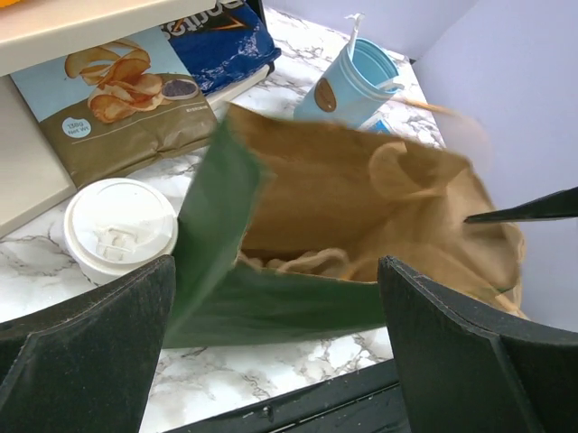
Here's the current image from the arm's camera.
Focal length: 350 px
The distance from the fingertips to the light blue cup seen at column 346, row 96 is 44.0 cm.
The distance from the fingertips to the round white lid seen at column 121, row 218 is 19.7 cm.
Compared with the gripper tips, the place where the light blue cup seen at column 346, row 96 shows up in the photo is higher.
